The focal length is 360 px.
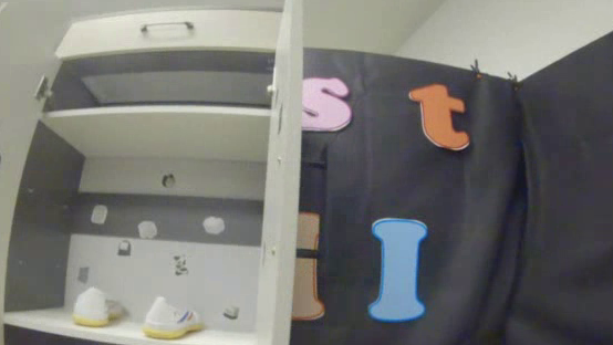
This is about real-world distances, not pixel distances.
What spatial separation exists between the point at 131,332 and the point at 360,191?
71.1 cm

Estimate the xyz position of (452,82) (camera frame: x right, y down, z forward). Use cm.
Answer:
(52.1, -39.5, 117.1)

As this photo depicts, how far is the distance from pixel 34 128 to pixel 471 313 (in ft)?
3.902

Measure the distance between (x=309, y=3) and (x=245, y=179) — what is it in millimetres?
1855

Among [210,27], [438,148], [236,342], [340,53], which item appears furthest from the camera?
[340,53]

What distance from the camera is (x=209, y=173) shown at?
2.786 ft

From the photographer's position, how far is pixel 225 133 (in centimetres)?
70.6

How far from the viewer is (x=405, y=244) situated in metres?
0.923

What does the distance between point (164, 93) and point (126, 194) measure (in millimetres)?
302

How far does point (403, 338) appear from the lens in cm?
83.4

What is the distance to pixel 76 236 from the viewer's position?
73.4 cm

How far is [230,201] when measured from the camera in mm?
832

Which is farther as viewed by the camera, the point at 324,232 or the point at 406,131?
the point at 406,131

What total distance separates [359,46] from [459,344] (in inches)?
95.05

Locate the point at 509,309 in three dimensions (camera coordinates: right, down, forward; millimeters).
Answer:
(649, 422, 890)

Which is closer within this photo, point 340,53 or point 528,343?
point 528,343

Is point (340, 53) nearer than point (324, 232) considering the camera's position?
No

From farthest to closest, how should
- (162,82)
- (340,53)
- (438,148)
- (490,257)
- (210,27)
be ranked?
(340,53) > (438,148) > (490,257) > (162,82) > (210,27)

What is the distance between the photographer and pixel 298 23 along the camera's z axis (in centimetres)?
38.5

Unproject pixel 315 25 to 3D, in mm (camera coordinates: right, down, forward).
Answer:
(101, -1222, 2368)

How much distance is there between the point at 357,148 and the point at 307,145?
14.8 cm

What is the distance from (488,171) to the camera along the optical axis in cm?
102.0

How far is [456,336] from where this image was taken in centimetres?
83.3
